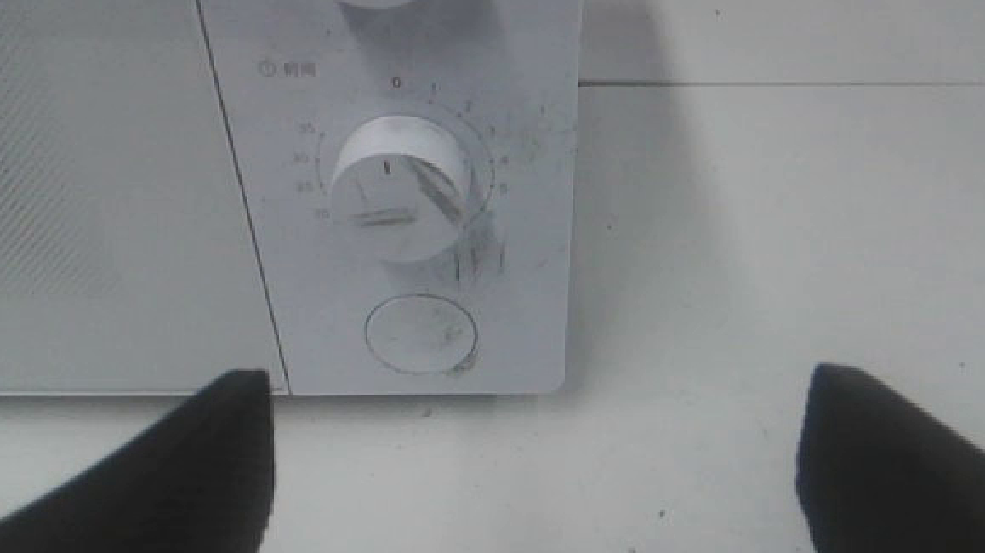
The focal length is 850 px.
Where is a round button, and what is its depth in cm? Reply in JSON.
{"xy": [421, 336], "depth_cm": 27.7}
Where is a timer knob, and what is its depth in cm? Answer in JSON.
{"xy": [395, 191], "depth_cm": 22.4}
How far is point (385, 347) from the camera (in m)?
0.280
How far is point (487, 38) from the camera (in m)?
0.215
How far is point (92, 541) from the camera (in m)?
0.075
